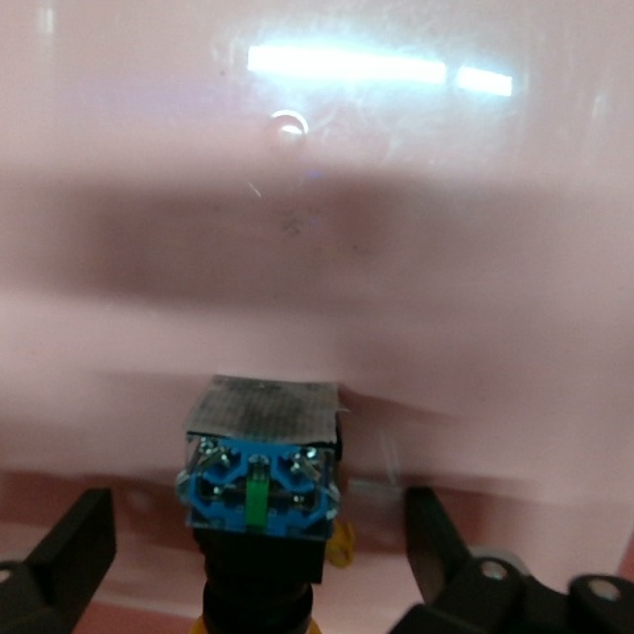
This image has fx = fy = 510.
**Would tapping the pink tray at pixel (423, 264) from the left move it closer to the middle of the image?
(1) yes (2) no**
(2)

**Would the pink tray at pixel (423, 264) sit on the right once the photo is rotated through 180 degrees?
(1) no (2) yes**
(1)

